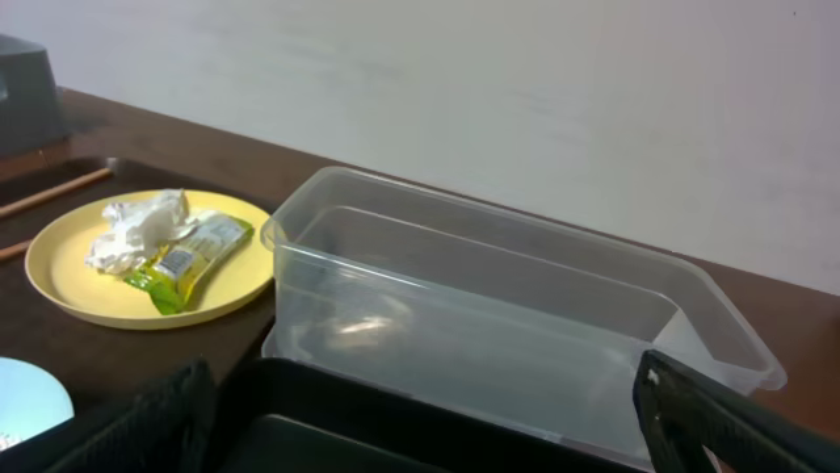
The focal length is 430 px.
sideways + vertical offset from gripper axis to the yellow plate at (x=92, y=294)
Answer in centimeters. 24 to the left, 10 down
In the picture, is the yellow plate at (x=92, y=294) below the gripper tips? no
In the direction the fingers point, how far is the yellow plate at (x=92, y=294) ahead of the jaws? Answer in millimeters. 187
